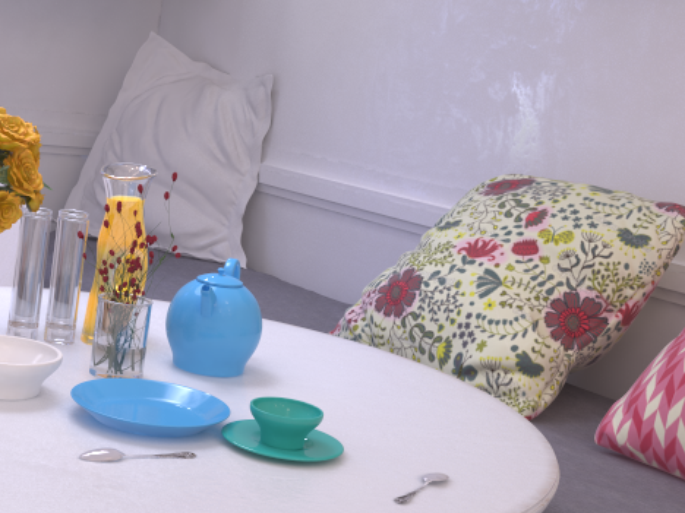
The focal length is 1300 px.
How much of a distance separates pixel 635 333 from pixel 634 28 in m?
0.65

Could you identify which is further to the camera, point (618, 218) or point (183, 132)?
point (183, 132)

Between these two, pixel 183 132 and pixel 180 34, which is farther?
pixel 180 34

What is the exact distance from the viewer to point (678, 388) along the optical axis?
7.24 feet

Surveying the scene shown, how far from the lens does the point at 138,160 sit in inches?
149

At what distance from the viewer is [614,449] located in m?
2.31

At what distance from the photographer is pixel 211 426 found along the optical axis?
60.3 inches

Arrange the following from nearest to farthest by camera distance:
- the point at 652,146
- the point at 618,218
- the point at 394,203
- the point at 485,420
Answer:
1. the point at 485,420
2. the point at 618,218
3. the point at 652,146
4. the point at 394,203

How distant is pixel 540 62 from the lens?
3.03 m

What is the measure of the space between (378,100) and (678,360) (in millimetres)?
1377

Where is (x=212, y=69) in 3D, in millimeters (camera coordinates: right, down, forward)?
(-392, -569, 3910)

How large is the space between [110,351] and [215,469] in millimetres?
345

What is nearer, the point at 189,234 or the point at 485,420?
the point at 485,420

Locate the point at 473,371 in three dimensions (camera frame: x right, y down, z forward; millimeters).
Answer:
(243, 216, 2506)

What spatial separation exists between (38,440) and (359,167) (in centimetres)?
211

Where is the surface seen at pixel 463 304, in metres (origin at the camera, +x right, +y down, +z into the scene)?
(0.23, 0.09, 2.56)

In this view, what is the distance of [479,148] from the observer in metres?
3.16

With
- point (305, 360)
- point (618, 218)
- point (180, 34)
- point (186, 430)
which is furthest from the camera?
point (180, 34)

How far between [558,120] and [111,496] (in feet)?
6.29

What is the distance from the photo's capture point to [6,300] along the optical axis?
2.11 m

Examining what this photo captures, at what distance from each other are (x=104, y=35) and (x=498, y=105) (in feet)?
4.86

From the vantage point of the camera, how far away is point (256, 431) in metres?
1.58

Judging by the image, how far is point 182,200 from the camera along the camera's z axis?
3747mm
